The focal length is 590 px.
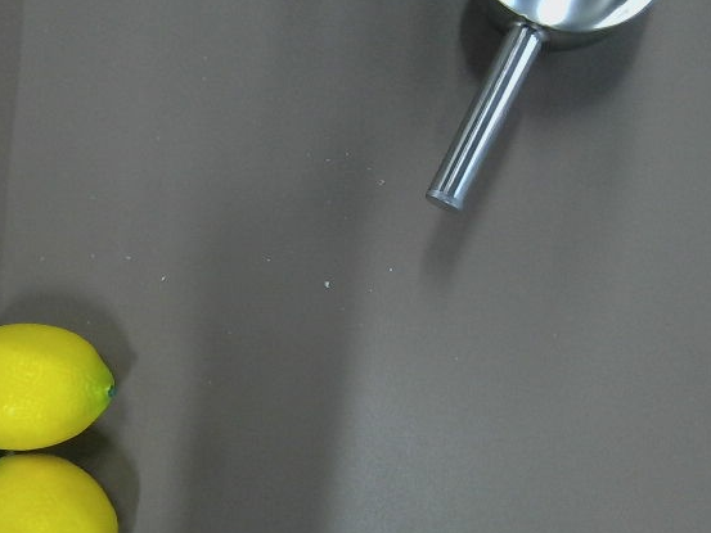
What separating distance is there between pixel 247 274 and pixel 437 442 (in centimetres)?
14.4

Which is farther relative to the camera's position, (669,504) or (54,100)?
(54,100)

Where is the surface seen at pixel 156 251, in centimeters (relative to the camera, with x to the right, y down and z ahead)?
(-11.7, -0.9, 34.9)

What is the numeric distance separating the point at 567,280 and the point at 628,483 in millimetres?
114

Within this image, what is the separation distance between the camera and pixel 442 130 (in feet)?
1.080

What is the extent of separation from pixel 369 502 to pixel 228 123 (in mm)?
232

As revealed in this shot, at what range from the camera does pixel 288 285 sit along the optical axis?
341 mm

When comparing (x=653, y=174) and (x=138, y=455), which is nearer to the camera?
(x=653, y=174)

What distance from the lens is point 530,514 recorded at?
0.331 meters

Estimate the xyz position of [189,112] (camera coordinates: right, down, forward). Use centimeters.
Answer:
(-9.7, -9.0, 34.4)

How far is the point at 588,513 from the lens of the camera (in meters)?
0.328

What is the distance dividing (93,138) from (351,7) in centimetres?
17.1

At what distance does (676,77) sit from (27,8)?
0.376m

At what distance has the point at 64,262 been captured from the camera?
13.97 inches

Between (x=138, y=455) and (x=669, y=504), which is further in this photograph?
(x=138, y=455)

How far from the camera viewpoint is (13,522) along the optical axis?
0.299 m

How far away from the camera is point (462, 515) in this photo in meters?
0.335

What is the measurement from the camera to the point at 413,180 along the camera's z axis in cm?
33.2

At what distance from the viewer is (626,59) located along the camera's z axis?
0.318 metres

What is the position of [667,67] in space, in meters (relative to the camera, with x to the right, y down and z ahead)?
(0.166, -0.106, 0.316)

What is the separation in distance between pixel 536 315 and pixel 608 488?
3.97 inches
